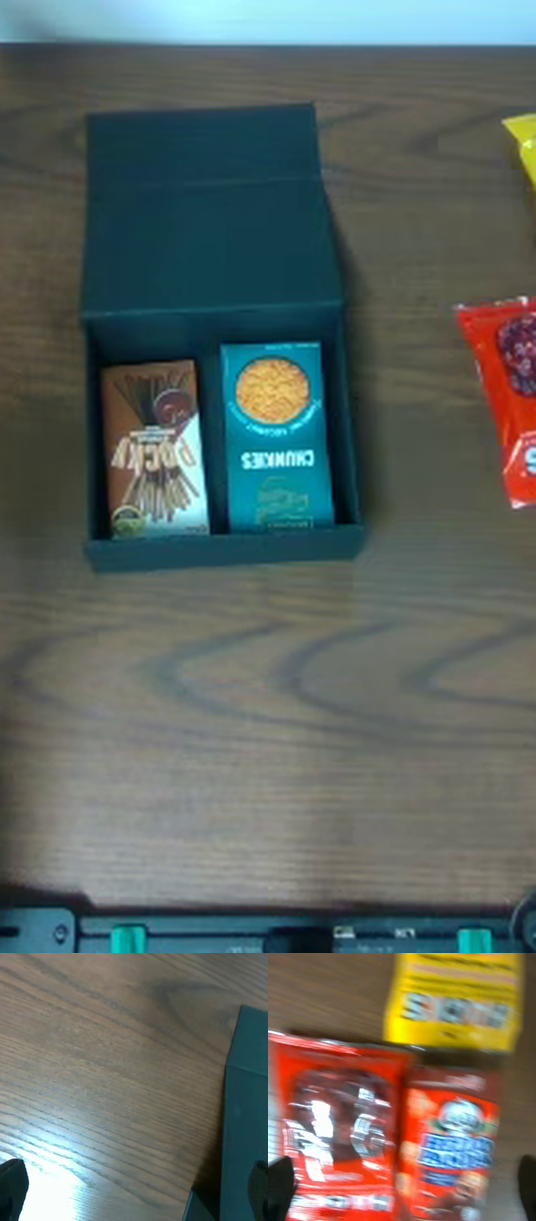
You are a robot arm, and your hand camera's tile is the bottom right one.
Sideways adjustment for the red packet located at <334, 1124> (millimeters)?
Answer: Roughly 54 mm left.
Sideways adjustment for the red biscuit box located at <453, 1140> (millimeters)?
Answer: Roughly 40 mm right.
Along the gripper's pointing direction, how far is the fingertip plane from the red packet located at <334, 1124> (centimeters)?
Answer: About 8.7 cm.
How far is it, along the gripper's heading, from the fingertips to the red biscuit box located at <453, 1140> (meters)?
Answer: 0.086 m more.
